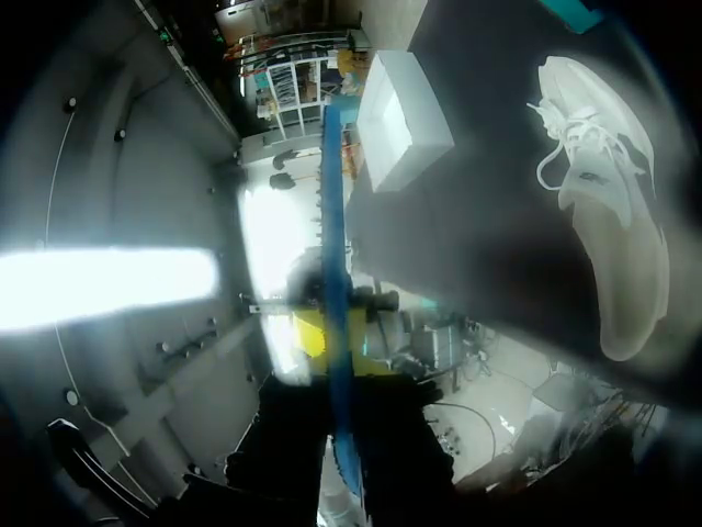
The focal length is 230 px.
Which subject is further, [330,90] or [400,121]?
[330,90]

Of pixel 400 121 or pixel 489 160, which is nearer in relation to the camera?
pixel 489 160

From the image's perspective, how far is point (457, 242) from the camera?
484 millimetres

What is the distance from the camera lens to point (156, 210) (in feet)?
8.235

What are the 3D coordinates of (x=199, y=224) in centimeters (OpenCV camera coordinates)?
(-270.4, -78.3, 368.1)

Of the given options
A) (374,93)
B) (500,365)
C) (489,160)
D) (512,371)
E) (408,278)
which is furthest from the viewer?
(500,365)

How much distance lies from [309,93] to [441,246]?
13.169ft

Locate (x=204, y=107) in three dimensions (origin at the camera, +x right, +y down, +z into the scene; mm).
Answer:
(-2541, -2907, 2906)

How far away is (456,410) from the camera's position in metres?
2.017

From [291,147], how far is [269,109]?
119.5cm

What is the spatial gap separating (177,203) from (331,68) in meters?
3.360

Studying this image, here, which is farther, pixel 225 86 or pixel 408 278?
pixel 225 86

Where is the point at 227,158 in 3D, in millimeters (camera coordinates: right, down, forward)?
(-2616, -2425, 4346)

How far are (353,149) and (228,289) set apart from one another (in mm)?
3952

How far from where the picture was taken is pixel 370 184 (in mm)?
1157

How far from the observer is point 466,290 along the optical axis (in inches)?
19.03

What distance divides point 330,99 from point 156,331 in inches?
168.87

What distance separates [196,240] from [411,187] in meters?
4.120

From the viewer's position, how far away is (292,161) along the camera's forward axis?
14.594ft

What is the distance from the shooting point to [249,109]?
4.084m

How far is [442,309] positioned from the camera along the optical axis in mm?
1948

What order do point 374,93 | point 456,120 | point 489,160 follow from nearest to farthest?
point 489,160, point 456,120, point 374,93

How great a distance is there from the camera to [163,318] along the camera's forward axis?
8.355 feet
